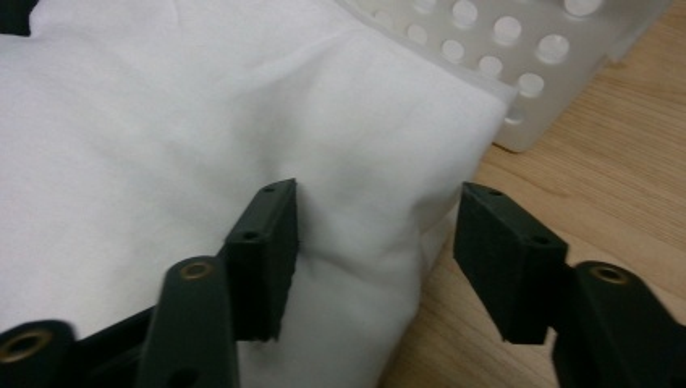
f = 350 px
camera range gap the spot at pixel <555, 146> over the spot at pixel <541, 101>: 0.029 m
sensor-to-spot at pixel <468, 230> distance: 0.087 m
farther from viewpoint the spot at pixel <525, 243> vs the spot at pixel <285, 97>: The spot at pixel <285, 97>
